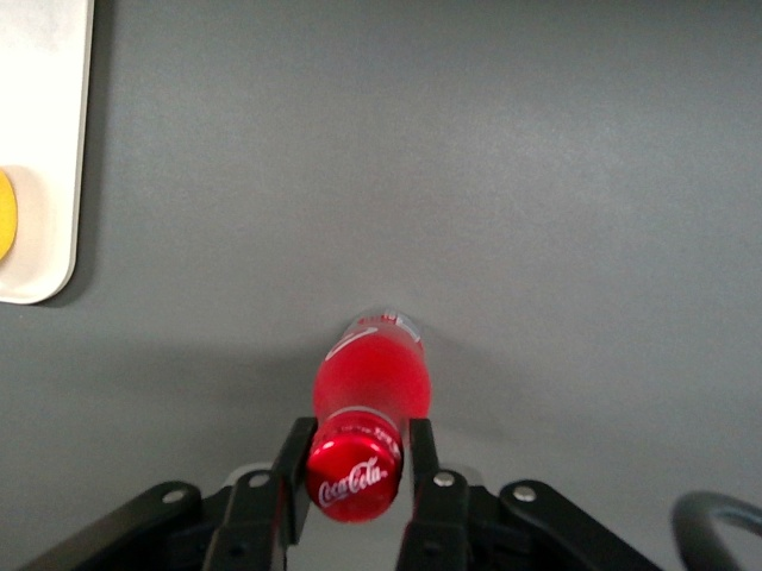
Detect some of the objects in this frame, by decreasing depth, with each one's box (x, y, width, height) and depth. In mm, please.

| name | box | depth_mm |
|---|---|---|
| white tray | [0, 0, 94, 303] | 301 |
| yellow object | [0, 170, 18, 89] | 298 |

